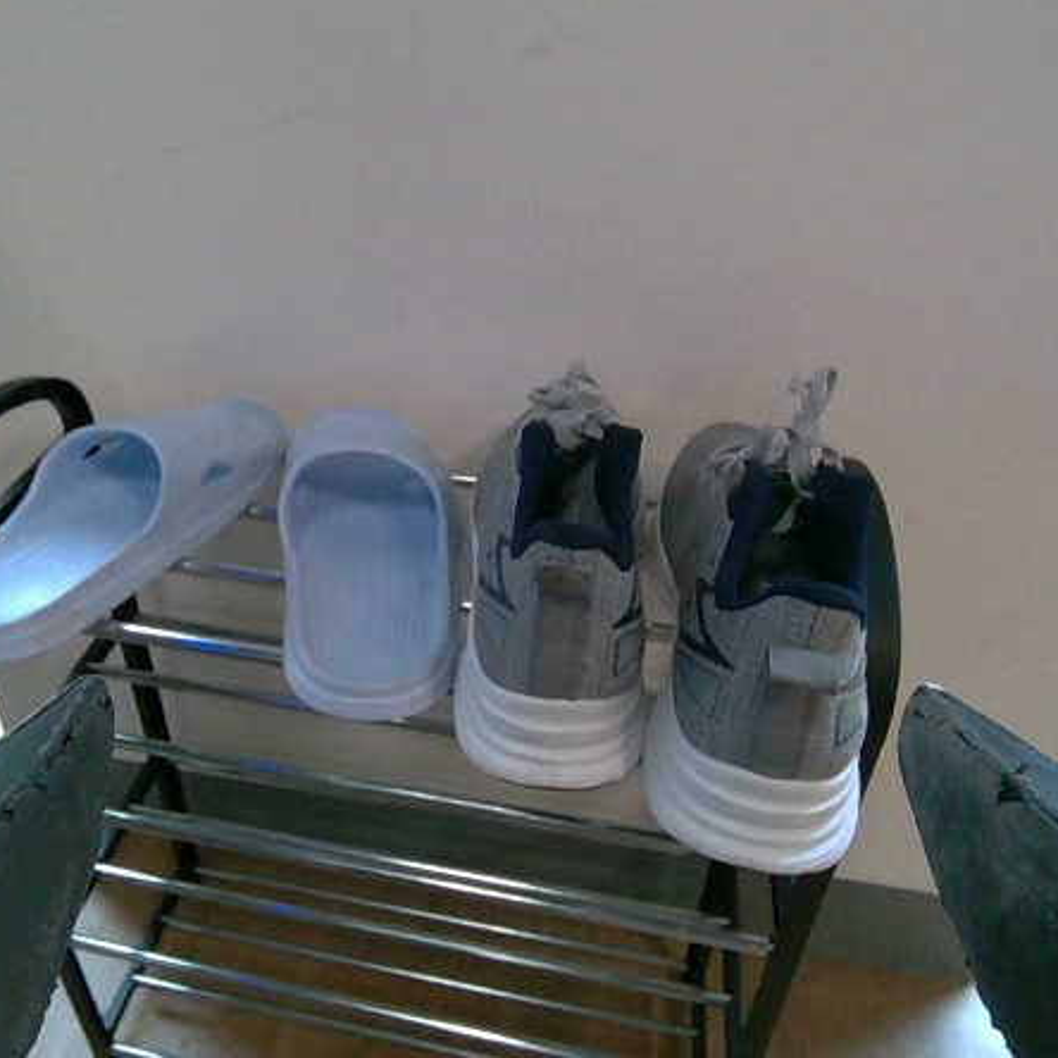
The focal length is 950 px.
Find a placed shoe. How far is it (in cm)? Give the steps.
Location: (549, 682)
Edges: (478, 574), (637, 578)
Size in the image = sqrt((637 - 478)^2 + (578 - 574)^2) = 159 px
Physical size ≈ 6.5 cm
Distance from the camera = focal length * physical size / size in the image = 950 * 6.5 / 159 = 38.8 cm
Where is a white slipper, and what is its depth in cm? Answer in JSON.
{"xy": [51, 556], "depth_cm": 45.3}
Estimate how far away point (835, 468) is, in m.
0.374
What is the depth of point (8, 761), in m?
0.083
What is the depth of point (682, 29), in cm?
45.9
